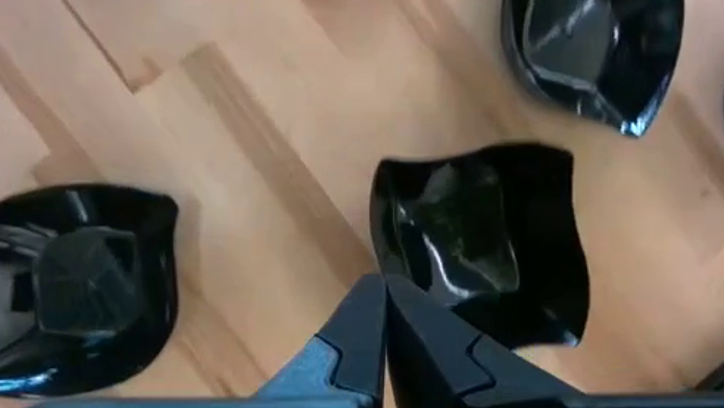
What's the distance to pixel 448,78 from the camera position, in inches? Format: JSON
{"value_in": 9.1}
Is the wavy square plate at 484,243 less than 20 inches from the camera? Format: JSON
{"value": true}
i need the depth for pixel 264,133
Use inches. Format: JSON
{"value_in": 8.7}
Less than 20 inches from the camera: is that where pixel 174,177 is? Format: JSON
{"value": true}
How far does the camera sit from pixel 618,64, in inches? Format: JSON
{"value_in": 8.3}
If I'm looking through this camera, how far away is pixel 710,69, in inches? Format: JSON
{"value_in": 9.6}
